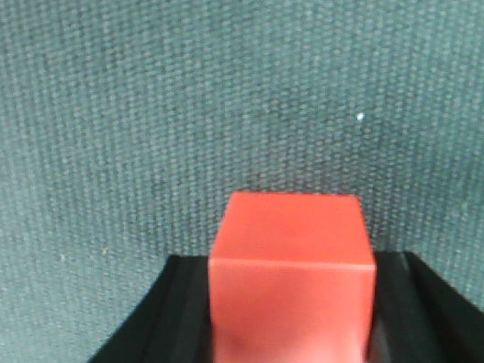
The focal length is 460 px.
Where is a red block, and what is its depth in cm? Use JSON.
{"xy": [292, 264], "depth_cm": 9.3}
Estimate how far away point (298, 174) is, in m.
0.123
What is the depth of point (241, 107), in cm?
11.8
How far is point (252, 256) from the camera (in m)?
0.094
